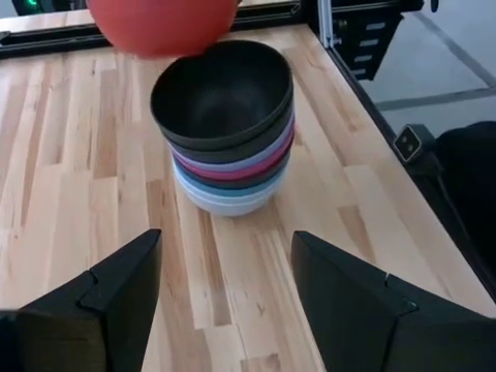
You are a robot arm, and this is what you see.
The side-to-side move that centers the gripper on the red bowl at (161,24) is 4.7 cm left.
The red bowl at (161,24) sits 29.3 cm from the camera.
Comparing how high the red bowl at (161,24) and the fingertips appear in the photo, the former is higher.
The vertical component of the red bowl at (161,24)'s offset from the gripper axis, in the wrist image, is 9.2 cm up.
